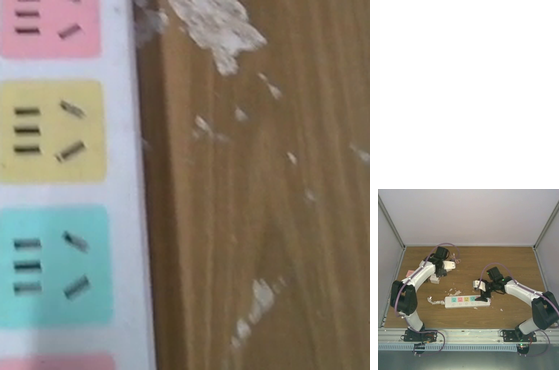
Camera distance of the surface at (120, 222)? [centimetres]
17.2 cm.

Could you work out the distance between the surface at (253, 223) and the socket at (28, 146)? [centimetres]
8.8 cm.

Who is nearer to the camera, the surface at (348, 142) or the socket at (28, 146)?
The socket at (28, 146).

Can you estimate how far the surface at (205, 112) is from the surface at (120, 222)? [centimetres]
6.7 cm.

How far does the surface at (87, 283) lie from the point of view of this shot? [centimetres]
16.5 cm.

